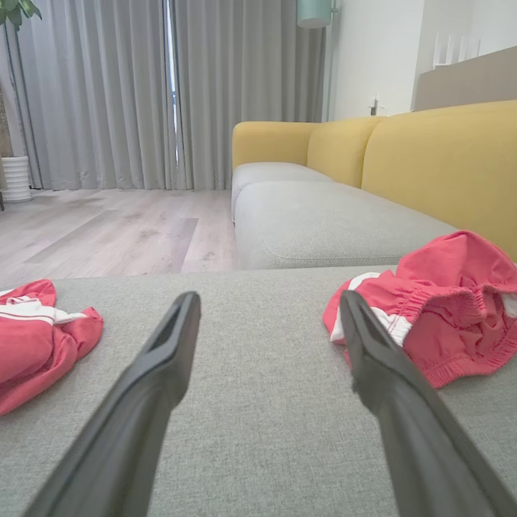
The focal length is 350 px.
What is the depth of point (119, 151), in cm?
345.2
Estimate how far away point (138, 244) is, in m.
1.844
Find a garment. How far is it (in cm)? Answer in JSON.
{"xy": [457, 307], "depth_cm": 27.5}
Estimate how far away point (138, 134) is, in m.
3.428
